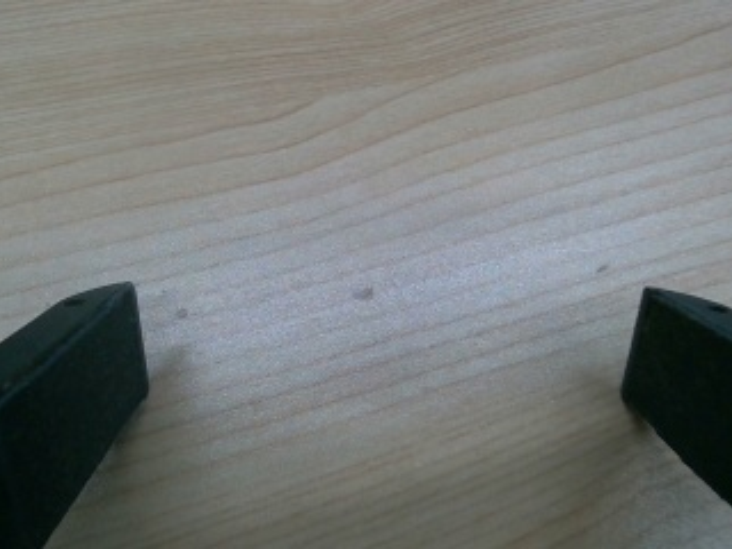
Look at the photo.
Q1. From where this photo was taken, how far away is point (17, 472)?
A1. around 68 mm

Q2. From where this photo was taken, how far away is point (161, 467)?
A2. around 91 mm

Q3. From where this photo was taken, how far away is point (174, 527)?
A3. around 88 mm

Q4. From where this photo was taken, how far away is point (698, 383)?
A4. around 88 mm

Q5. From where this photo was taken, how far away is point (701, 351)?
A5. around 87 mm

